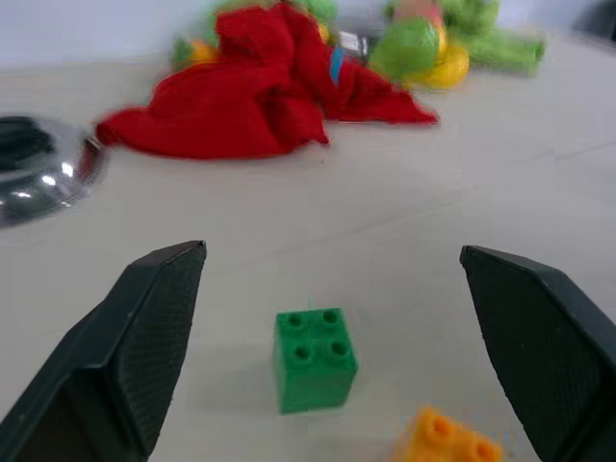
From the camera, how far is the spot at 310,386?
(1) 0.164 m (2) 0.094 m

(1) 0.164 m

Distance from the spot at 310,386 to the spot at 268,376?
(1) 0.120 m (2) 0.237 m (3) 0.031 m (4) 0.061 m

(3) 0.031 m

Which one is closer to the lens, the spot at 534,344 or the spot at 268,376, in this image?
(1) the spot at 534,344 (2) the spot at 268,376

(1) the spot at 534,344

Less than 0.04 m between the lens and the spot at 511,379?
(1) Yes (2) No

(2) No

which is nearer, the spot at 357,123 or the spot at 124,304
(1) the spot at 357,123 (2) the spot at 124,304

(2) the spot at 124,304

